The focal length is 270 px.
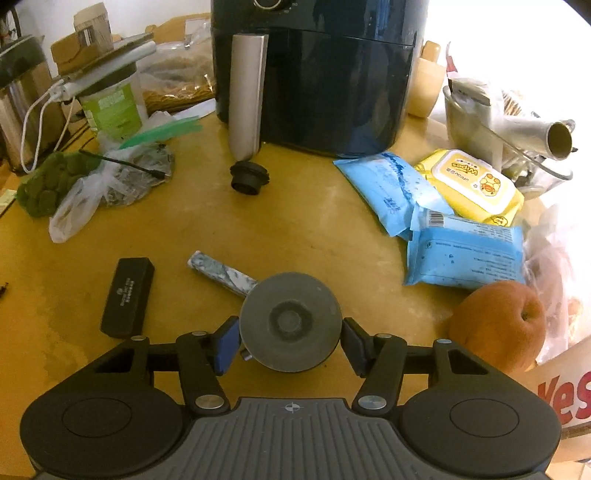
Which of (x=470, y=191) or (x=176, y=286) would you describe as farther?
(x=470, y=191)

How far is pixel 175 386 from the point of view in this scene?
162 millimetres

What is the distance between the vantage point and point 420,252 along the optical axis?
215 mm

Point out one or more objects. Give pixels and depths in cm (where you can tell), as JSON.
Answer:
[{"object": "black round cap", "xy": [248, 178], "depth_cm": 24.8}, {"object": "air fryer", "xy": [314, 74], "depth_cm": 23.1}, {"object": "cardboard box", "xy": [569, 398]}, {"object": "orange fruit", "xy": [498, 325], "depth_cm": 13.9}, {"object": "wooden table", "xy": [295, 229], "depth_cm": 24.8}, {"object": "small black box", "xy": [127, 297], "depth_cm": 18.5}]

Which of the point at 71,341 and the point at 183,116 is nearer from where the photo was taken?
the point at 71,341

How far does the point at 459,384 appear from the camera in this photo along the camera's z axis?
0.185 ft

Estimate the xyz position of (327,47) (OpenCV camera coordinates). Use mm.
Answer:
(33, -197, 204)

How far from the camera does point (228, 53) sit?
9.49 inches

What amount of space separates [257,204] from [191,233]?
0.228 ft

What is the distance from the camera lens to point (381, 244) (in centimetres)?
24.2

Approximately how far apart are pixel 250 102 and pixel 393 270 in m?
0.19

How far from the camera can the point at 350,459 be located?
39mm

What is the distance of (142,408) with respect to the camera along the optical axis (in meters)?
0.05

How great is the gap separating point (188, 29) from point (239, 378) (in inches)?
32.58

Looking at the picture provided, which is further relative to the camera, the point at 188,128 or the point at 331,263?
the point at 188,128

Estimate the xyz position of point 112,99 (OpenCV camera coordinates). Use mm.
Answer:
(-245, -213, 270)

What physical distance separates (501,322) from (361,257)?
0.425ft

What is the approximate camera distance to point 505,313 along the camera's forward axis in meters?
0.14
